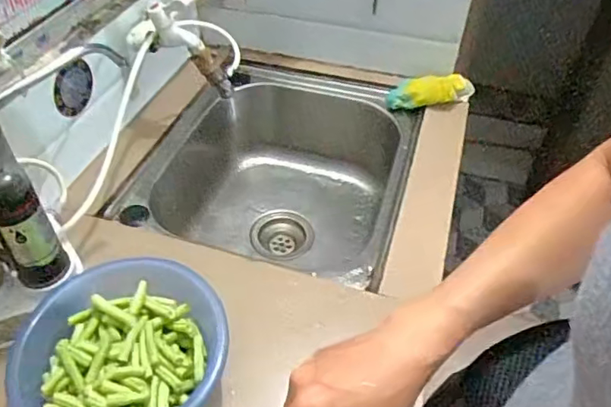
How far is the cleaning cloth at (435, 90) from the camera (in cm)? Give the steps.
Opposite edges: (385, 98), (472, 83)
Real span ≈ 14.3 cm
Span in the image = sqrt((472 - 385)^2 + (98 - 83)^2) = 88 px
Focal length ≈ 540 px
Depth = focal length * real span / span in the image = 540 * 14.3 / 88 = 87.8 cm
